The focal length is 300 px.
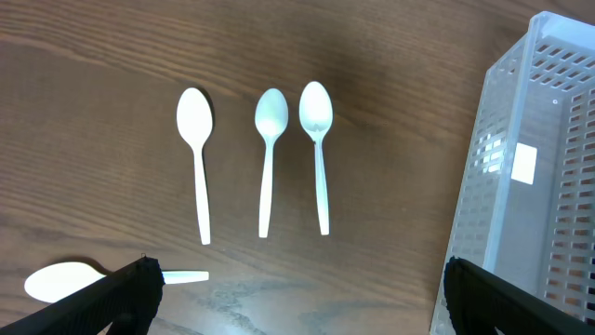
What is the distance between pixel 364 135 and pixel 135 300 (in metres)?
0.30

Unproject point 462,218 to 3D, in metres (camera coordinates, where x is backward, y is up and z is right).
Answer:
(-0.318, -0.053, 0.173)

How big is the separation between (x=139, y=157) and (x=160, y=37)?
5.83 inches

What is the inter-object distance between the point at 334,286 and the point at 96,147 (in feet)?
0.98

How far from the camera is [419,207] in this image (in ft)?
1.10

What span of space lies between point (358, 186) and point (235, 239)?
145 millimetres

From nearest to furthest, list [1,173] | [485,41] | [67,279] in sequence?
[67,279] → [1,173] → [485,41]

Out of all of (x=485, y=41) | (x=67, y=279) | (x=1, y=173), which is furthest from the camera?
(x=485, y=41)

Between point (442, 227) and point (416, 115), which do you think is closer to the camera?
point (442, 227)

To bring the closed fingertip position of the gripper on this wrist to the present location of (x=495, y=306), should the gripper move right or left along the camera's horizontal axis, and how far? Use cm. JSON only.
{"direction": "right", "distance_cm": 4.7}

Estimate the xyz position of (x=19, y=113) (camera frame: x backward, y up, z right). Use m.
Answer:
(-0.333, 0.060, -0.312)

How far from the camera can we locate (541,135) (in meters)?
0.36

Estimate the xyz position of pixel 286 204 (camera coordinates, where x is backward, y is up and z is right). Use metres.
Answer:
(-0.329, -0.039, -0.014)

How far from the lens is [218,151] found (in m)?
0.34

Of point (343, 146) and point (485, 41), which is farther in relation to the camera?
point (485, 41)

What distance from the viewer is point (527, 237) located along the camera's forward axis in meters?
0.33

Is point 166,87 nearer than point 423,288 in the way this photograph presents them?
No

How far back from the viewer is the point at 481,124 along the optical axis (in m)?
0.34

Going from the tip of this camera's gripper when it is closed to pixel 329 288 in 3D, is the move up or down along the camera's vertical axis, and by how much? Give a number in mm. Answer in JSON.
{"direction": "down", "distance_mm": 91}

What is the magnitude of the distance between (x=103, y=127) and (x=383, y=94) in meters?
0.32

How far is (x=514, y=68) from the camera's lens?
305 mm

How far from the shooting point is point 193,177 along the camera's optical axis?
329 mm

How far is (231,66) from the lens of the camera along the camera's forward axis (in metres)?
0.36

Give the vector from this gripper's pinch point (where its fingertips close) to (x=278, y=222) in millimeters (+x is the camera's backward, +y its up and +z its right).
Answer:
(-229, -25, -22)

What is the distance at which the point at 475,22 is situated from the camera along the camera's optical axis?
1.268 feet

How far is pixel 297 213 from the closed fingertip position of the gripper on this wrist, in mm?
232

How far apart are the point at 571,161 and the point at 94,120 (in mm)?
537
